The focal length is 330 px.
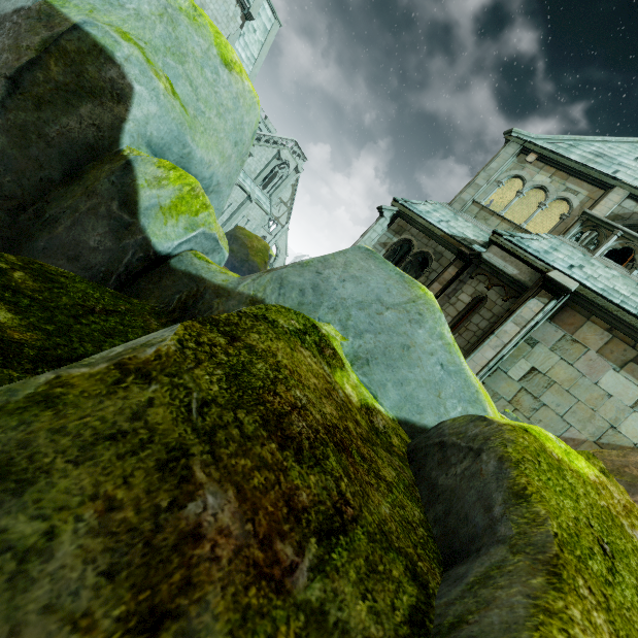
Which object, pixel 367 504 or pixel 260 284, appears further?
pixel 260 284

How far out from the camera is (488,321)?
32.9 ft

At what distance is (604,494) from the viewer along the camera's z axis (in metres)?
1.23

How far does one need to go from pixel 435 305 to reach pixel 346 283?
69cm

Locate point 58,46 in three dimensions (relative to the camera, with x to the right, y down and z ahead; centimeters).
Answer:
(-186, -194, 233)

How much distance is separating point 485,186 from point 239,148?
541 inches

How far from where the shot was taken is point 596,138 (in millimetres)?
14954

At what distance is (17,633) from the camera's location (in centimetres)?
40

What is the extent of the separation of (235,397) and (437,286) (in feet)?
42.7

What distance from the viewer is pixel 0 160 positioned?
2.33 metres

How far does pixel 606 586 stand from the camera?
2.64 feet

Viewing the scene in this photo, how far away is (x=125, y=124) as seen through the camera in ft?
9.10

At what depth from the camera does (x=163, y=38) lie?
2816 mm

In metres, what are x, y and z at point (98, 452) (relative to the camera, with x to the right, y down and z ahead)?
(-0.39, 0.24, 0.58)

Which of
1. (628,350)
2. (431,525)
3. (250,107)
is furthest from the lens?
(628,350)

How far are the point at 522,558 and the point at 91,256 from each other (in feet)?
9.91

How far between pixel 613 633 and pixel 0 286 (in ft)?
7.98

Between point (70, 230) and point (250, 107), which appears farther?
point (250, 107)

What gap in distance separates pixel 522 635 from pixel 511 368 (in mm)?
10323

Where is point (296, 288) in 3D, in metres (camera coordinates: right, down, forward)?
(-0.18, -0.24, 2.59)

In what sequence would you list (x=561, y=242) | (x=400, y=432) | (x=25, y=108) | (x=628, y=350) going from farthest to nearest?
(x=561, y=242) > (x=628, y=350) > (x=25, y=108) > (x=400, y=432)

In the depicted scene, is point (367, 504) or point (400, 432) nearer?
point (367, 504)

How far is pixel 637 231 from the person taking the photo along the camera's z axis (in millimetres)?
11972
